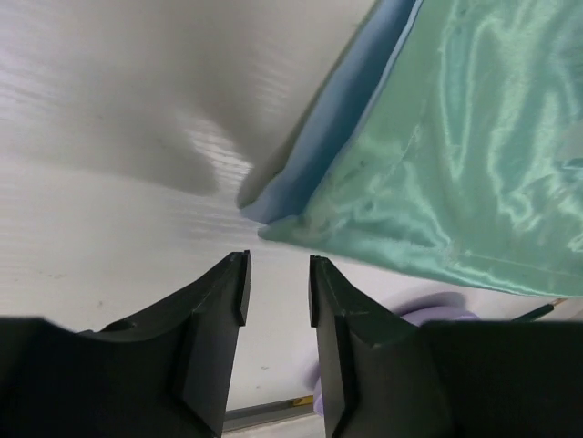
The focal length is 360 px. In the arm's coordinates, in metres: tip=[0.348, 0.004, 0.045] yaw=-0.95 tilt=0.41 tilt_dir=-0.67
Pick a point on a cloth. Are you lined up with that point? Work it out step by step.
Cloth: pixel (437, 155)
Going straight down, the gripper lands at: (252, 212)
Offset right in the picture ≈ 0.102 m
Offset up in the picture ≈ 0.009 m
Picture right, in the arm's axes = (cos(yaw), sin(yaw)) = (cos(-0.95), sin(-0.95)) = (0.582, -0.813)
Picture up, in the arm's axes = (-sin(yaw), cos(yaw)) = (0.813, 0.582)
Move = offset right · picture right + offset up · picture up = 0.102 · (0.582, -0.813) + 0.009 · (0.813, 0.582) = (0.067, -0.078) m
Target = tip + move = (0.348, 0.004) + (0.067, -0.078) = (0.415, -0.074) m
Length of the move = √(0.067² + (-0.078)²) = 0.103 m
Lined up (within 0.02 m)? 0.103 ≥ 0.02, so no
